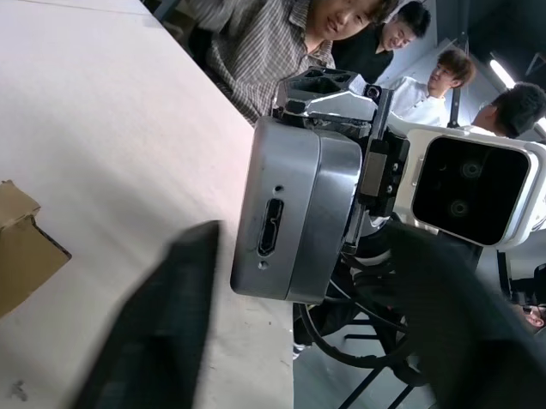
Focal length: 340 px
- If I'm looking through this camera, how far away is the surface at (x=388, y=212)? Report lengths in meters. Return JSON.
- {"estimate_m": 0.153}
- What's the depth to the surface at (x=130, y=167)? Report lengths in meters. Return JSON.
- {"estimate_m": 0.278}
- distance camera the surface at (x=238, y=65)
Report lengths in meters. Return JSON.
- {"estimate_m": 0.900}
- What's nearer the camera in this picture, the surface at (x=269, y=63) or the surface at (x=57, y=380)? Return JSON.
- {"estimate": "surface at (x=57, y=380)"}
- Work out how far the surface at (x=108, y=153) is from the camera's viewpoint. Report lengths in meters. Return JSON.
- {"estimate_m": 0.266}
- Find the distance between the surface at (x=215, y=37) and the camera. Report lengths in meters. Return JSON.
- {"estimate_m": 0.900}
- Judging from the image, how far is the surface at (x=215, y=37) from the surface at (x=57, y=380)? Report lengths in meters. Return JSON.
- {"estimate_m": 0.920}
